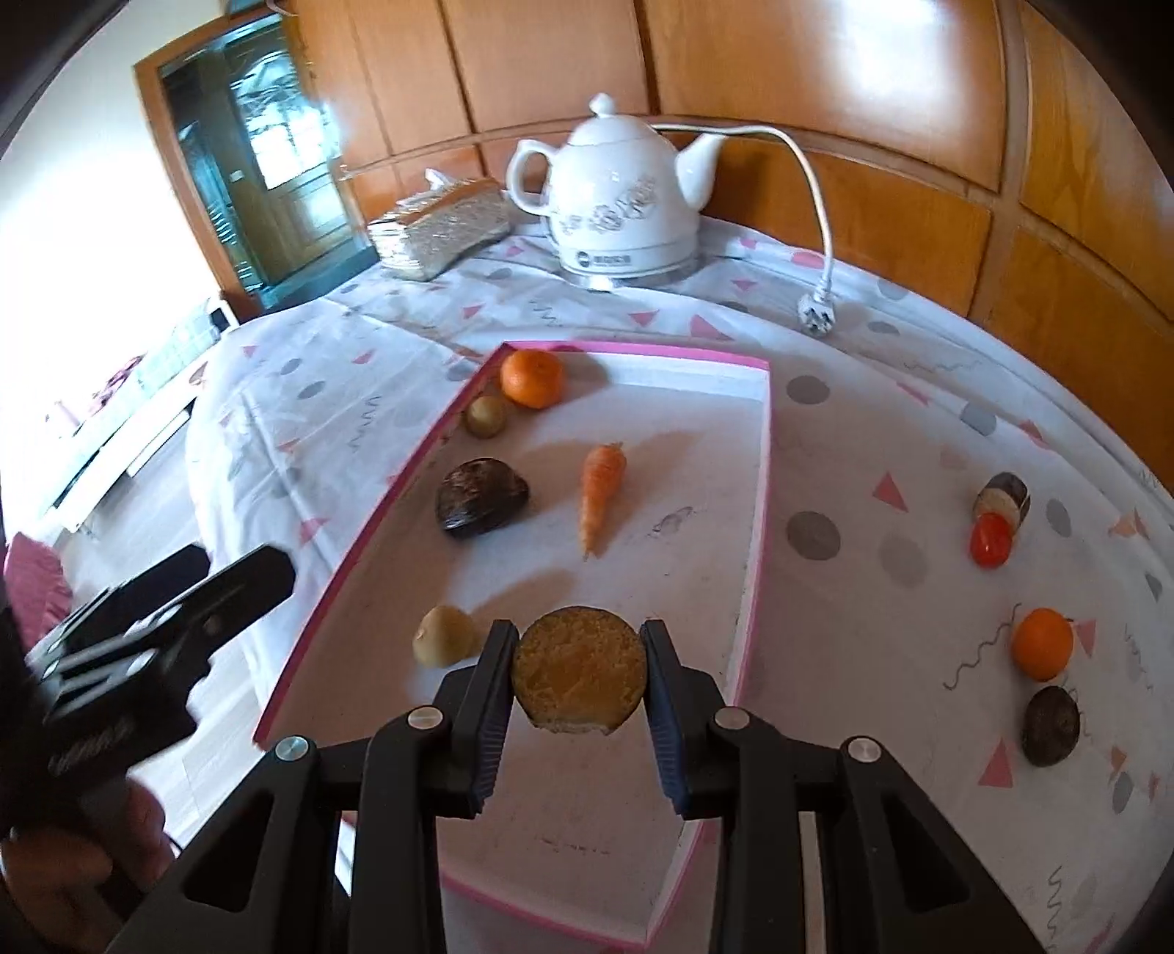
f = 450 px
From where the camera sits, is the orange at (532,376) farther or closer than the pink-rimmed tray at (577,842)?
farther
If the dark round fruit at (478,494) is the reference, is the pink-rimmed tray at (577,842) farther from the camera or closer?
closer
Compared to the pink-rimmed tray at (577,842), is the orange at (532,376) down or up on screen?
up
Assess: is the dark round fruit at (478,494) narrow enough for a finger spread of 2 cm?
no
